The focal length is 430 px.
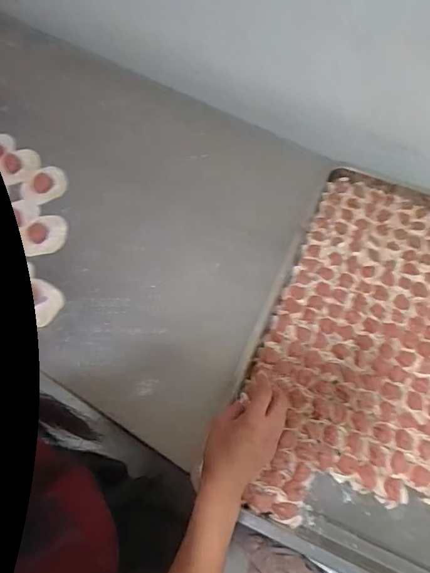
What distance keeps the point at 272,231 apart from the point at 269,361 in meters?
0.23

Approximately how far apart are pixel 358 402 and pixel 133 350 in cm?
33.4

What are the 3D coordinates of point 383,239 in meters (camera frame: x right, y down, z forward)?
(0.278, -0.078, 0.705)

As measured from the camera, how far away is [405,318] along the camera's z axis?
2.105 feet

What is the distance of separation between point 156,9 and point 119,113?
0.51 meters

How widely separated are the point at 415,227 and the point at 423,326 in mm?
176

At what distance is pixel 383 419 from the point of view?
572 millimetres

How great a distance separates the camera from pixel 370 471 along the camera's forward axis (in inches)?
21.38

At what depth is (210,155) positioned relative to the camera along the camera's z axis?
32.45 inches

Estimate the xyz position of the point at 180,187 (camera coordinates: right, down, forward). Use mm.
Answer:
(-64, -185, 796)

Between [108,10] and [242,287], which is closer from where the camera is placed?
[242,287]

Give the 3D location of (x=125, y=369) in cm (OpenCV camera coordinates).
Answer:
(-13.3, 12.4, 63.7)

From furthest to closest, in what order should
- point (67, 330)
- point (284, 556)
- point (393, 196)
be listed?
point (284, 556) → point (393, 196) → point (67, 330)

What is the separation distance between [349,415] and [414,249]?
0.29 meters

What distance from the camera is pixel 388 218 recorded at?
722 mm

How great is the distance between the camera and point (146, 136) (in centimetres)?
87.0

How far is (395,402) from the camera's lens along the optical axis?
1.910ft

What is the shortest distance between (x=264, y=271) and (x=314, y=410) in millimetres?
233

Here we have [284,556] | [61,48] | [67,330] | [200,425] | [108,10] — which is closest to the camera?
[200,425]

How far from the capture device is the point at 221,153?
0.82 meters

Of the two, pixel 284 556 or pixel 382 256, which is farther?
pixel 284 556

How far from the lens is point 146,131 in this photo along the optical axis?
0.87m
